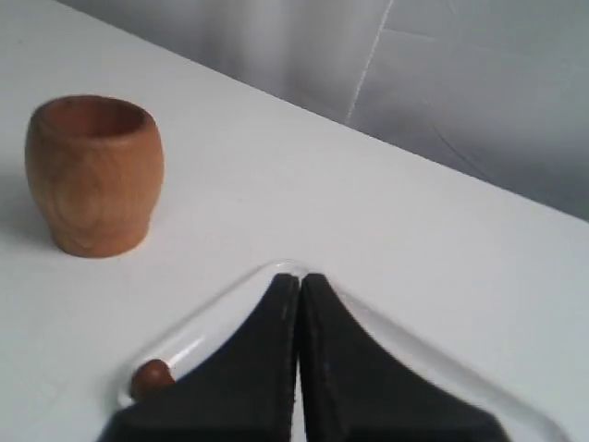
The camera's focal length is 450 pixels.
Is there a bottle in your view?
No, there is no bottle in view.
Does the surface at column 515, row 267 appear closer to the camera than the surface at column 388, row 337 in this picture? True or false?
false
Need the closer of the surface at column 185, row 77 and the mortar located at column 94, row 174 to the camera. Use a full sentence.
Of the surface at column 185, row 77 and the mortar located at column 94, row 174, the shallower in depth is the mortar located at column 94, row 174.
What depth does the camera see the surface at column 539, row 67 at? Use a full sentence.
The range from the camera to the surface at column 539, row 67 is 0.659 m.
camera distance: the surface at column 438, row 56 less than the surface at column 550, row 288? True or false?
false
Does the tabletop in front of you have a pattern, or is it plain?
Plain, no pattern
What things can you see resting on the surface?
Brown cup-shaped pot, white tray, small round brown object
